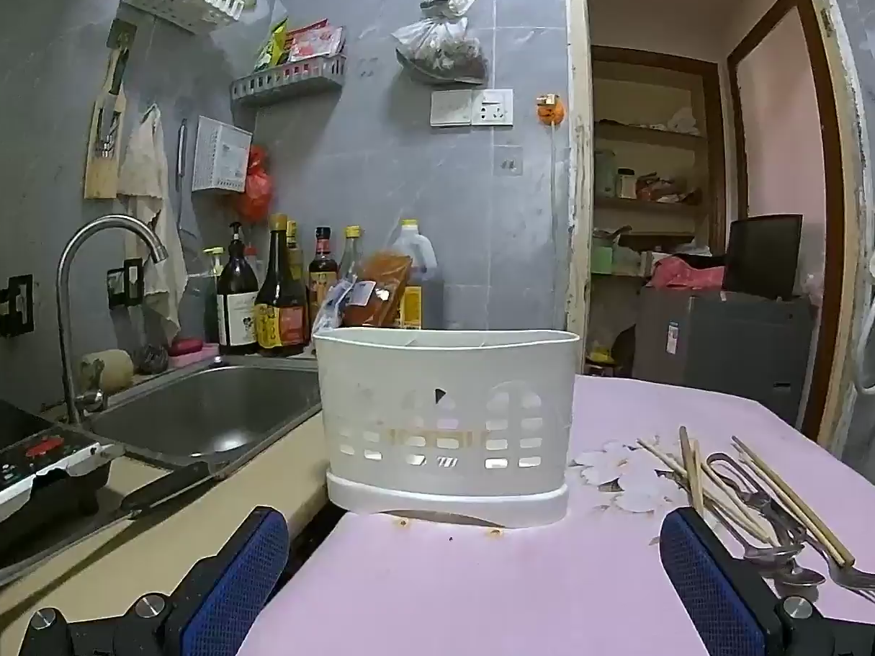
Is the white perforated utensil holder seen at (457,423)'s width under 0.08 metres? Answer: no
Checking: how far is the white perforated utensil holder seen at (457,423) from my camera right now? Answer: 0.281 metres
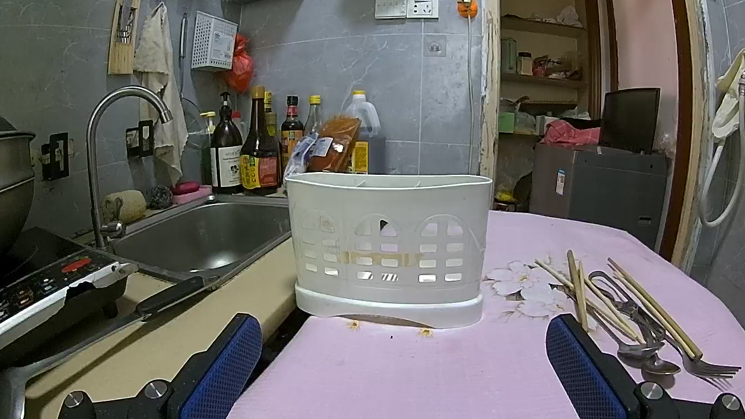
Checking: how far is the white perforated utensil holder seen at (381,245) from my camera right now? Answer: 0.277 metres
